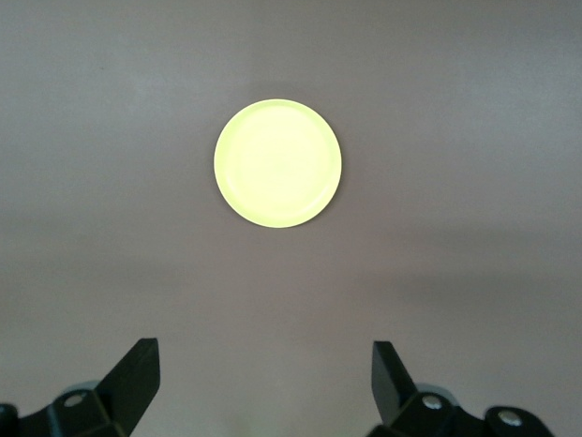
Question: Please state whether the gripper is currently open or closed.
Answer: The gripper is open.

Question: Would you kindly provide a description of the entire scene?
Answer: A round, pale yellow-green plate lies on a plain grey surface. Two black gripper fingers extend into view from the lower corners, with a wide gap between them.

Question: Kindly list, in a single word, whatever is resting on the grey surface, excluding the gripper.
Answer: Plate

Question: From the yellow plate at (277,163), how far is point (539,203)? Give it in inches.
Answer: 15.5 inches.

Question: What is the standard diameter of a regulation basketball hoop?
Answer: A regulation basketball hoop has an inner diameter of 18 inches, or approximately 46 centimetres.

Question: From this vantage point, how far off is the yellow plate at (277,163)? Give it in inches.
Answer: 21.2 inches.

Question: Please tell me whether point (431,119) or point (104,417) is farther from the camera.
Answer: Point (431,119).

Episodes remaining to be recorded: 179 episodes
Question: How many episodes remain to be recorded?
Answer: There are 179 episodes remaining to be recorded.

